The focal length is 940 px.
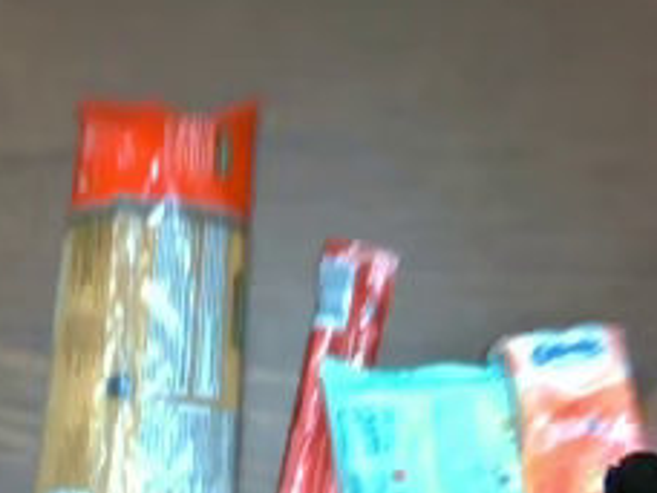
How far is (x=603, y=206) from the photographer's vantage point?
0.46 metres

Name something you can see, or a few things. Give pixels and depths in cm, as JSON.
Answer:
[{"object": "thin red stick pack", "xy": [309, 480], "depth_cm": 40.3}, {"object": "small orange packet", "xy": [569, 419], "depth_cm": 40.4}]

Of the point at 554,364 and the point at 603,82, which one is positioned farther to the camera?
the point at 603,82

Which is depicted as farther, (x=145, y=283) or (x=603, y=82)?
(x=603, y=82)

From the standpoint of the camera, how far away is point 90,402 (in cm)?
38.4

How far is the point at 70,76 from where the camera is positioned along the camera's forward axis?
46.2cm

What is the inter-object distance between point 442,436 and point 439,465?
0.01m

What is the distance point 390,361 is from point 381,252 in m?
0.05

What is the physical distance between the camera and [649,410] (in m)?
0.40

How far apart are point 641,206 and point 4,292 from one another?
29.9 centimetres

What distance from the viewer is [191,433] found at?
381mm

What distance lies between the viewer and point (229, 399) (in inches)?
15.52

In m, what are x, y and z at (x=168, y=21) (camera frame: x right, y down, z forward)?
(-0.084, -0.117, 0.476)

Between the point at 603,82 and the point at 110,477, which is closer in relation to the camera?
the point at 110,477

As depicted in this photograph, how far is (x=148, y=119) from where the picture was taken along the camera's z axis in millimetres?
423

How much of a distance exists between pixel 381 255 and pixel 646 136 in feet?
0.47

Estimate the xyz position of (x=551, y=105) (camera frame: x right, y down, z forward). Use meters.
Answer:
(0.106, -0.070, 0.478)

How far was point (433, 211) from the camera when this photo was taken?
45.5 centimetres
